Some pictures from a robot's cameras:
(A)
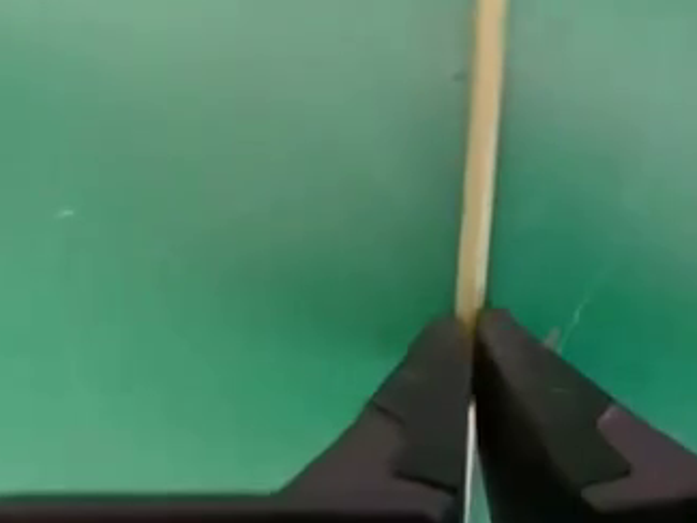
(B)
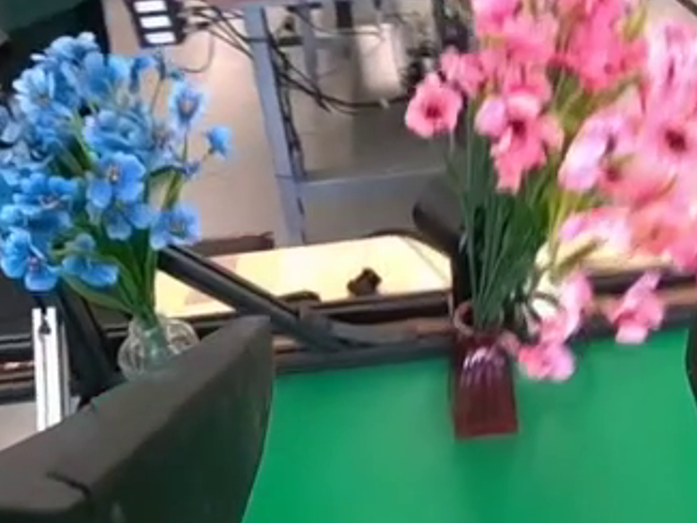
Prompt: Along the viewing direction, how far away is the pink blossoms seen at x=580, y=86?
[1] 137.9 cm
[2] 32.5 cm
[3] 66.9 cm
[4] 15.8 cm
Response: [2] 32.5 cm

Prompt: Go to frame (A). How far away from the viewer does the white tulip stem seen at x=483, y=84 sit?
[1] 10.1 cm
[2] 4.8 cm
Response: [1] 10.1 cm

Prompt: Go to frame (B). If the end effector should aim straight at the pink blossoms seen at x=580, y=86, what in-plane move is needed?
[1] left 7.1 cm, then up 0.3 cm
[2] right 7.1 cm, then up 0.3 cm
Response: [2] right 7.1 cm, then up 0.3 cm

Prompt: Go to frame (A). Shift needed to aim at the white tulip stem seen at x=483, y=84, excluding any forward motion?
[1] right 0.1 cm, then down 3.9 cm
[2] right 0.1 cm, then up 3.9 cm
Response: [2] right 0.1 cm, then up 3.9 cm

